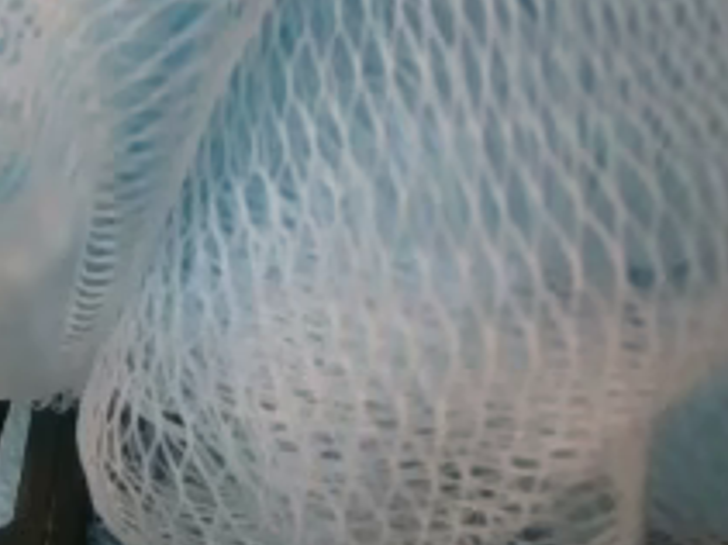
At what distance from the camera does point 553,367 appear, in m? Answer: 0.080 m
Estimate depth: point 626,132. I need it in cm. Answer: 7.8 cm
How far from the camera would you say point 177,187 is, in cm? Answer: 8.1 cm
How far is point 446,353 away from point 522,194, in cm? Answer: 1.2 cm
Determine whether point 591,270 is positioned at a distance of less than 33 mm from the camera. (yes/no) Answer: no
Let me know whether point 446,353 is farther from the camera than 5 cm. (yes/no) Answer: yes
